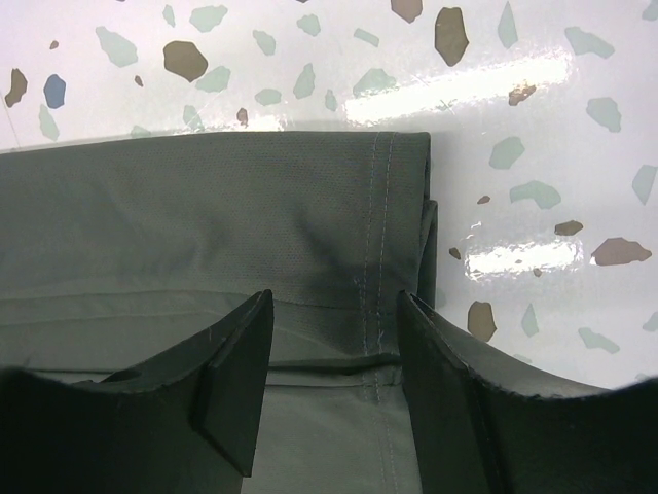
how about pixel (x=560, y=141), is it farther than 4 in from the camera Yep
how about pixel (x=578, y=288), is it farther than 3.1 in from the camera Yep
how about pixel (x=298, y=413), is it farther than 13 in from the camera Nope
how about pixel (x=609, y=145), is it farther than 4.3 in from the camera Yep
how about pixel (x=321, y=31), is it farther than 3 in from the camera Yep
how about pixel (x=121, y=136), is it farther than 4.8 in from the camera Yep
